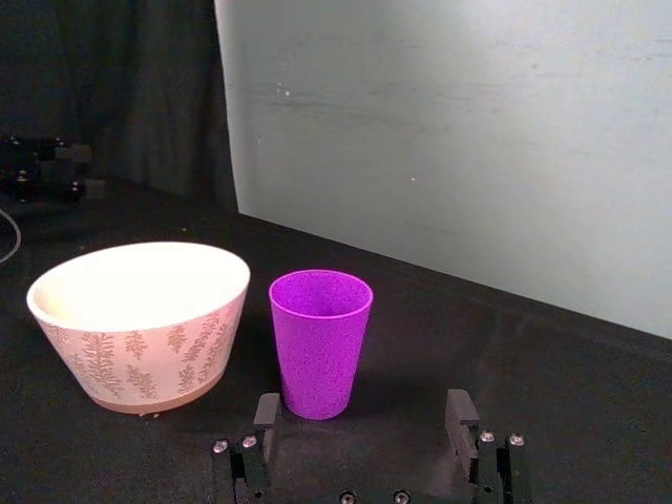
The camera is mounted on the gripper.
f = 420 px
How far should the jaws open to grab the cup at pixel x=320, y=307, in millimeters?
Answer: 51
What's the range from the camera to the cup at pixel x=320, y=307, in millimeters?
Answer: 288
